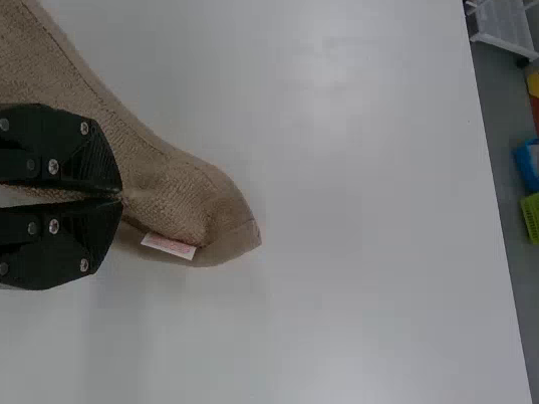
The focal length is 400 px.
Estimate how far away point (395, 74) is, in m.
0.34
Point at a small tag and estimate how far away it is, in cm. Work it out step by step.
Location: (168, 245)
Endpoints: (142, 237), (194, 254)
Size in the image = √((194 − 142)² + (254 − 237)²) = 55 px
Actual size ≈ 3.1 cm
Distance = focal length × actual size ÷ size in the image = 400 × 3.1 ÷ 55 = 22.5 cm
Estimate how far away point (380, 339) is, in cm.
26.6
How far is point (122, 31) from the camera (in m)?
0.25
